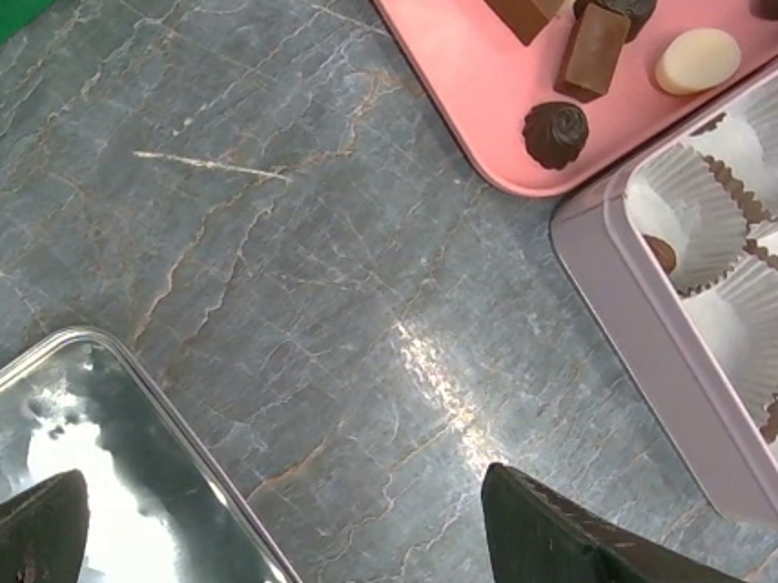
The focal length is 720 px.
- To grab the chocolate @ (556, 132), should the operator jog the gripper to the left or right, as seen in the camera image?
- right
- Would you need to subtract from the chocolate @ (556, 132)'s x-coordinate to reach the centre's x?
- yes
